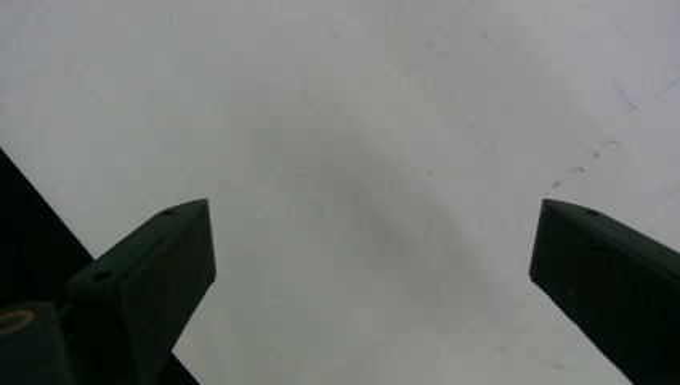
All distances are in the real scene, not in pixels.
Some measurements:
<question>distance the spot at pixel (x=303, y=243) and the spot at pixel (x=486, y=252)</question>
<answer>8.8 centimetres</answer>
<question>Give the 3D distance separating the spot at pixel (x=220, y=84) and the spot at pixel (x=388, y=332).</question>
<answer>14.8 centimetres</answer>
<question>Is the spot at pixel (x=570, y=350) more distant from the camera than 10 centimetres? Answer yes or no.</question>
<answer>yes</answer>
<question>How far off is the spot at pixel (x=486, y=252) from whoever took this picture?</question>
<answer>16.5 centimetres</answer>
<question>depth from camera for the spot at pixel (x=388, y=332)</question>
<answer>17.4 centimetres</answer>
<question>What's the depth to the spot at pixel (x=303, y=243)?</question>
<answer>17.4 centimetres</answer>
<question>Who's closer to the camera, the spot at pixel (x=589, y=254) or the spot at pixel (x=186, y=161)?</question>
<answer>the spot at pixel (x=589, y=254)</answer>
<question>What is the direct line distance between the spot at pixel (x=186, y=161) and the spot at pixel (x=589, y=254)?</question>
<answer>16.8 centimetres</answer>
